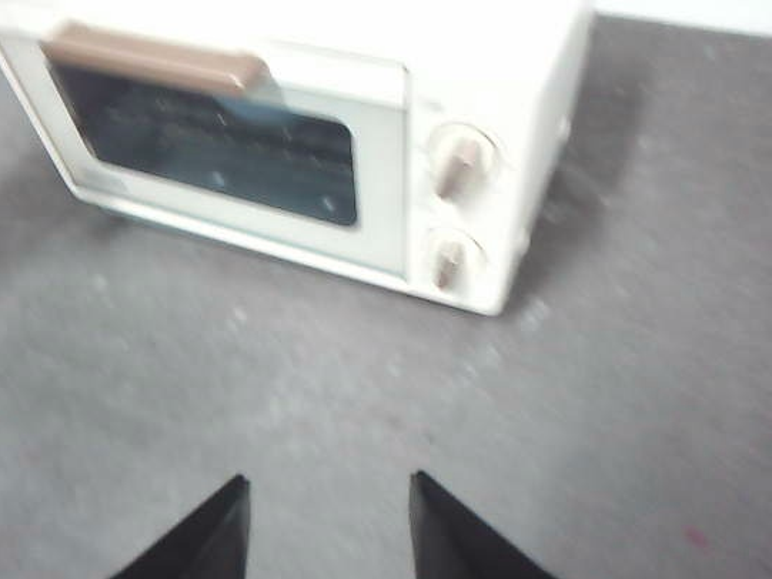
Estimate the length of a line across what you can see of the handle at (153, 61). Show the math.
Physical size ≈ 2.3 cm
Edge pixels: (150, 80), (157, 40)
Size in the image = √((157 - 150)² + (80 - 40)²) = 41 px
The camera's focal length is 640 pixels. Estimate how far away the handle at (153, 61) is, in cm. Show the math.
Distance = focal length · physical size / size in the image = 640 · 2.3 / 41 = 35.9 cm
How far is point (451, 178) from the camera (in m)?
0.333
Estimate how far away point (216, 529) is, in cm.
9.7
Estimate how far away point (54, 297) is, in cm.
51.4
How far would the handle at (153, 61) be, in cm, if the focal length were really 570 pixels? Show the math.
Distance = focal length · physical size / size in the image = 570 · 2.3 / 41 = 32.0 cm
